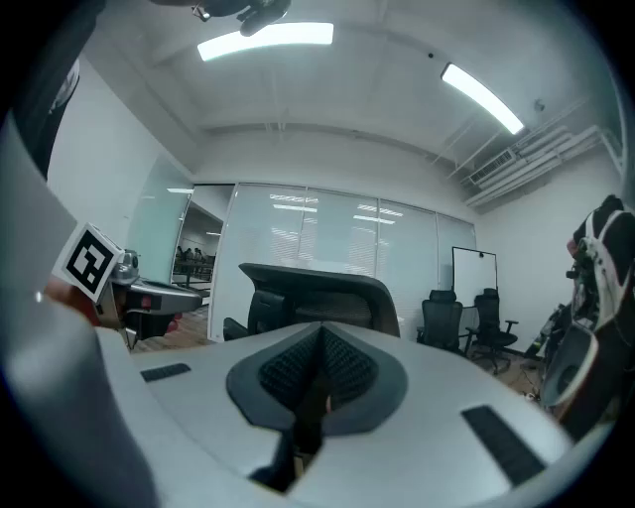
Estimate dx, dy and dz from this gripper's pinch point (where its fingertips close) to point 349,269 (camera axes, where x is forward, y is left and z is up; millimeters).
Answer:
(1728, -388, -164)

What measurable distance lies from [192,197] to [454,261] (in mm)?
4001

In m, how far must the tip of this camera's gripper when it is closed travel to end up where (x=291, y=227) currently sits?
1.857

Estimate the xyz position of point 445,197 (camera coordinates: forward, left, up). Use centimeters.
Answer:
(208.5, -222.8, 95.2)

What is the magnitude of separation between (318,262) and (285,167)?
4.894 ft

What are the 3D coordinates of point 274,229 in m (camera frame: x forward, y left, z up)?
(1.874, 0.578, 0.288)

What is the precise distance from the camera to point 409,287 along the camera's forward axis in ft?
5.906

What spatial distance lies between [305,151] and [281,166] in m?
0.467

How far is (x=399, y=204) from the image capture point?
202.0 cm

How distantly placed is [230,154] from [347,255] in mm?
2484

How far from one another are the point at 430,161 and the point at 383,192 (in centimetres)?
145.5

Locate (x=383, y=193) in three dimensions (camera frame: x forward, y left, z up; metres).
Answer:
(2.043, -0.954, 0.862)

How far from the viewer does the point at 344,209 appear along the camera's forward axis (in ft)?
6.513

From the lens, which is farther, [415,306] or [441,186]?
[441,186]

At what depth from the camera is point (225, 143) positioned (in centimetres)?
205.3

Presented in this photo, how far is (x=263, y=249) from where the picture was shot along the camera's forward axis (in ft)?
5.968

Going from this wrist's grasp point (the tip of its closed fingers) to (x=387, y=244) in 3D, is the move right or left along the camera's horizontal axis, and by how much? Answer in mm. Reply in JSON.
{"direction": "right", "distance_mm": 922}

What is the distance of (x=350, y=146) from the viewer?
7.114ft

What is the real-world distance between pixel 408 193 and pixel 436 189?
67.4cm

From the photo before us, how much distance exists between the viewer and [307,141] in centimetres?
213.3

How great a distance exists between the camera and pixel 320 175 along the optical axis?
80.53 inches

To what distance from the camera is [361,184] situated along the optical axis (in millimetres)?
2059

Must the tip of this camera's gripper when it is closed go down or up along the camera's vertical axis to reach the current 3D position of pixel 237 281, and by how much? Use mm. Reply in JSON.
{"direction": "down", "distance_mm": 316}
